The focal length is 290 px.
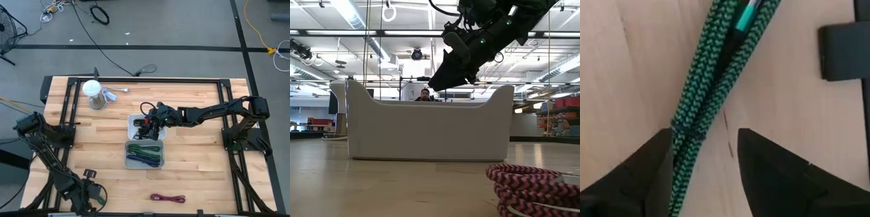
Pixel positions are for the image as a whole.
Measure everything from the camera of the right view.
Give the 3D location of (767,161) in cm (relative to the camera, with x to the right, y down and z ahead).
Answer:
(1.1, 1.4, 8.1)

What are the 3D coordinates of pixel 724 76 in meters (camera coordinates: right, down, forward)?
(-0.001, -0.014, 0.124)

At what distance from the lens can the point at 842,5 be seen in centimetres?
14.1

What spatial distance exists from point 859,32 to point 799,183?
3.87 inches

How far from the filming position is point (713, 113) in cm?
12.7

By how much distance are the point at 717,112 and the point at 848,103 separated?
6.8 centimetres

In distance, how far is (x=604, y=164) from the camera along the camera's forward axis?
5.21 inches

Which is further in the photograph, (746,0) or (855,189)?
(746,0)

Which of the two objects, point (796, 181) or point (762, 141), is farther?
point (762, 141)

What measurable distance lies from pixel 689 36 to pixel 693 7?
0.51 inches

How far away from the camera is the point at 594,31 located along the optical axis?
11.7 centimetres

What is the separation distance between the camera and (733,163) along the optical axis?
149 millimetres

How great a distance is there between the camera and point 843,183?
0.07 metres

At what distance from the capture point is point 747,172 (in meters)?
0.10

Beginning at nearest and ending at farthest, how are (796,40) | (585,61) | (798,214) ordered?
(798,214), (585,61), (796,40)

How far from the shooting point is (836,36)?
0.452 feet
